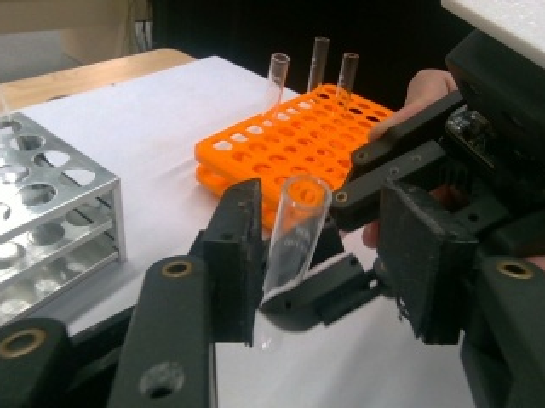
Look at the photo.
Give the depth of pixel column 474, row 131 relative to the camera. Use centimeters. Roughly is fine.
~14cm.
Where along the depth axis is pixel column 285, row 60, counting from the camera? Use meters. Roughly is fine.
~0.32m.
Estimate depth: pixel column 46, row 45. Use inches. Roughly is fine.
~84in.
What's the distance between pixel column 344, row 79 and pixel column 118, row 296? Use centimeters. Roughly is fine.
~28cm.
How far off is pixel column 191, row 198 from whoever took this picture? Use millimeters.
~332mm.
